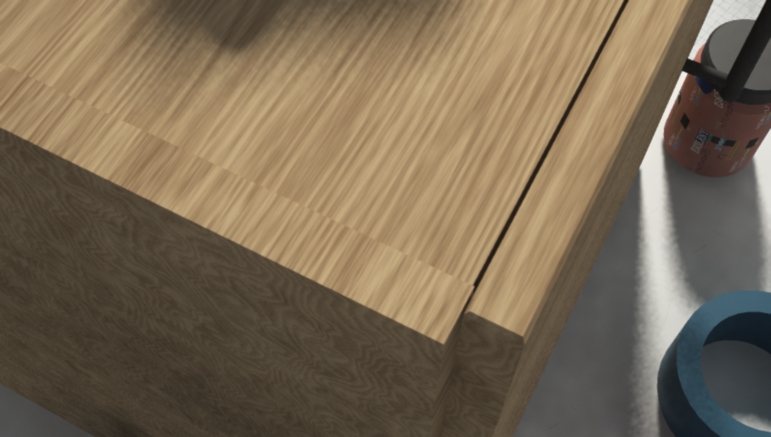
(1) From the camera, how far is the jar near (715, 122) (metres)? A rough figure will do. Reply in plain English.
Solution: It's about 0.65 m away.
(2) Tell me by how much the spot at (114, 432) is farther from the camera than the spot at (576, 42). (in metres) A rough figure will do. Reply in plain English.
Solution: 0.32 m more distance.
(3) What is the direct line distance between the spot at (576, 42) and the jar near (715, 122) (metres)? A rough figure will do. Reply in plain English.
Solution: Roughly 0.45 m in a straight line.
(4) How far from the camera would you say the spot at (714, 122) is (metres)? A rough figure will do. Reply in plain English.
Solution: I'd estimate 0.65 m.
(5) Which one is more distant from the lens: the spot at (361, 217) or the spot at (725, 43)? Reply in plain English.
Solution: It's the spot at (725, 43).
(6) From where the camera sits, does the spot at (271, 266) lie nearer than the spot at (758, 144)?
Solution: yes
